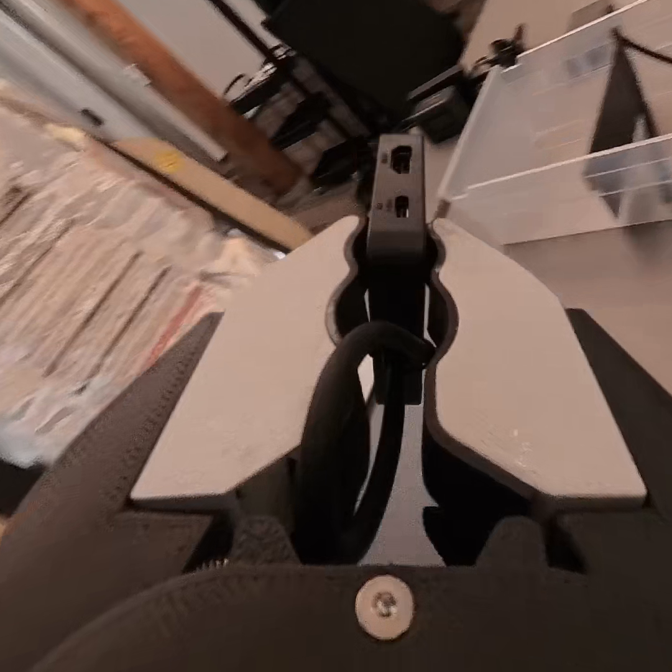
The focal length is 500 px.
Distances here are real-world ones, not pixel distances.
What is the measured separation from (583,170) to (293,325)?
0.38m

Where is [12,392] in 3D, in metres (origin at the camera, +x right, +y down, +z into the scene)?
(-0.232, 0.035, 0.415)

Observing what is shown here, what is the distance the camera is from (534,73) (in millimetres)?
518

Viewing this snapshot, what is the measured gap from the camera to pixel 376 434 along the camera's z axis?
44.1cm

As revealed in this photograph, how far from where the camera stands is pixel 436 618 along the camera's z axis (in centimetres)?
5.3

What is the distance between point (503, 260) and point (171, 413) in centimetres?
6.9

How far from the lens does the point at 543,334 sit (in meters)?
0.09

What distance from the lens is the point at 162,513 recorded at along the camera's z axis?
70mm

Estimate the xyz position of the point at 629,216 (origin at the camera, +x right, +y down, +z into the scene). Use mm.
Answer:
(265, -107, 407)

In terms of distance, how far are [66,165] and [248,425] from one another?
458 mm

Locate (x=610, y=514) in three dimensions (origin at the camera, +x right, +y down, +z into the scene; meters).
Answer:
(0.035, 0.022, 0.062)

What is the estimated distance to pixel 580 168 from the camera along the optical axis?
372mm

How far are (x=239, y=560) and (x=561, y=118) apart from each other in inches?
25.09

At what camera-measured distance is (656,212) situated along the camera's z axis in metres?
0.39

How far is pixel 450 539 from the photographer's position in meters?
0.40

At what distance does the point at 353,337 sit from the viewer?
9.4 centimetres
